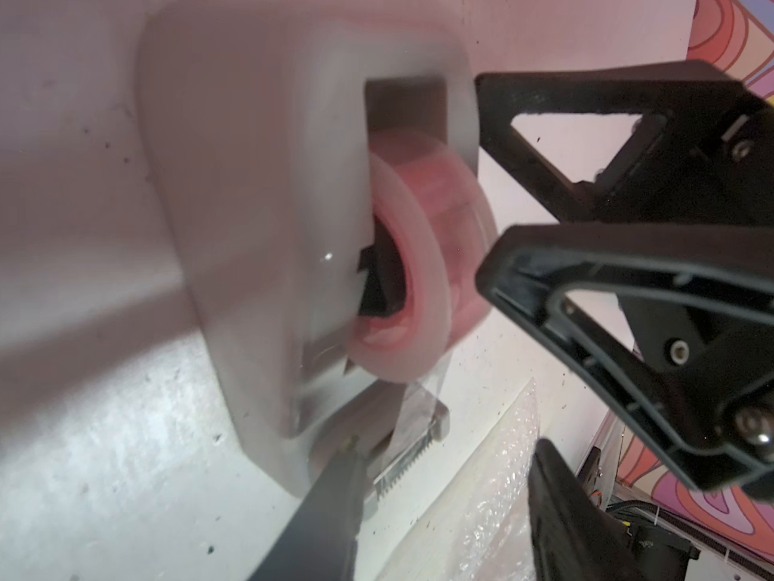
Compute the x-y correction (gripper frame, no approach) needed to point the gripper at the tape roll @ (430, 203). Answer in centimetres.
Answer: Left by 0.2 cm, up by 5.9 cm
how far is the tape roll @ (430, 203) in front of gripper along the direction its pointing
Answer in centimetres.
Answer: 0.7 cm
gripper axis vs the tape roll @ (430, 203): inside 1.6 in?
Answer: No
